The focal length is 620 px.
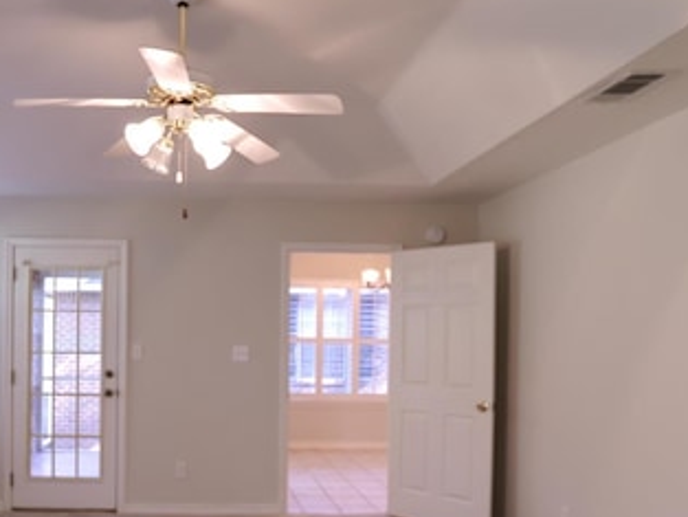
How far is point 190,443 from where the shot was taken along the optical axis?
4.43m

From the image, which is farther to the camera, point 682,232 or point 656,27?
point 682,232

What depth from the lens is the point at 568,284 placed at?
403 cm

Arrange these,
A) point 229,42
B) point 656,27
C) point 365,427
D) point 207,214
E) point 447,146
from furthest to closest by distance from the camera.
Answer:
point 365,427
point 207,214
point 447,146
point 229,42
point 656,27

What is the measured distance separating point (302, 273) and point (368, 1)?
5.25 m

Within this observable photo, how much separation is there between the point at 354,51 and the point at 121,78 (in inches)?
46.0

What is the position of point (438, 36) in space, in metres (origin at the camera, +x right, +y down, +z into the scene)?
(0.37, -0.96, 3.03)

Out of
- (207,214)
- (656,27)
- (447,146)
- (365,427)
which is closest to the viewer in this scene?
(656,27)

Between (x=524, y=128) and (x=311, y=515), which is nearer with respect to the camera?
(x=524, y=128)

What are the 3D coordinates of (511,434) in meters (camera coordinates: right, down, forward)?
(1.12, 1.25, 4.54)

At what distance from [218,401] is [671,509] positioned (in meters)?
2.81

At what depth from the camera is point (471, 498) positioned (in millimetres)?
4362

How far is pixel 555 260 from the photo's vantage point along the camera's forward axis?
417 cm

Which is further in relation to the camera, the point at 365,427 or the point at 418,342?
the point at 365,427

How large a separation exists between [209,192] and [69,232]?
3.67 feet

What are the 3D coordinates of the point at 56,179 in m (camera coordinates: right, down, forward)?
(-1.94, -0.54, 3.93)

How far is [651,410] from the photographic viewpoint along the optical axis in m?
3.28

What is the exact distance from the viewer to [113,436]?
4.30m

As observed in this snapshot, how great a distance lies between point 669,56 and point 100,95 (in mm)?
2535

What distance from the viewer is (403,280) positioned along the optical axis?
16.0 feet

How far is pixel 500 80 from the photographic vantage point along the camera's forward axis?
3.17 metres

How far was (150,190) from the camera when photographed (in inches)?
169

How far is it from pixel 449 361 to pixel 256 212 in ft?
5.86
